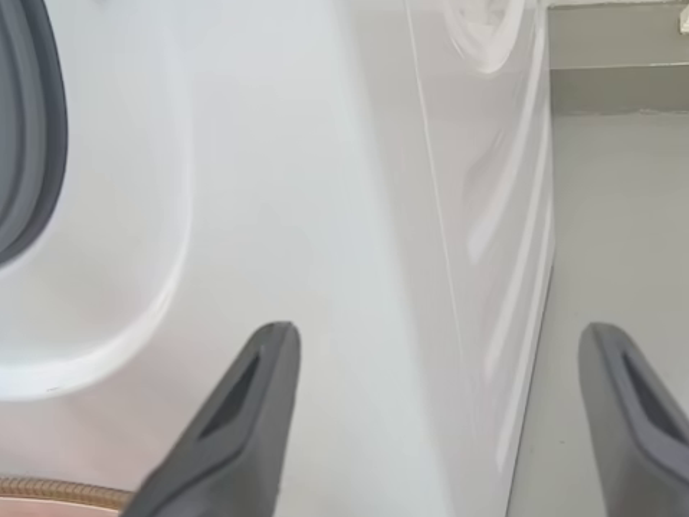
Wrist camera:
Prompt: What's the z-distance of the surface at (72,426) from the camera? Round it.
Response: 45 cm

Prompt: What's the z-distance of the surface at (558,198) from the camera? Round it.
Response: 91 cm

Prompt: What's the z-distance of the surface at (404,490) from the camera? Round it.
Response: 38 cm

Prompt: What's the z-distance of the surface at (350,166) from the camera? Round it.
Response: 26 cm

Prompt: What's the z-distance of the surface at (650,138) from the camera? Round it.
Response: 99 cm

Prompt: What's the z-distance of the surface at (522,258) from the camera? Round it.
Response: 59 cm

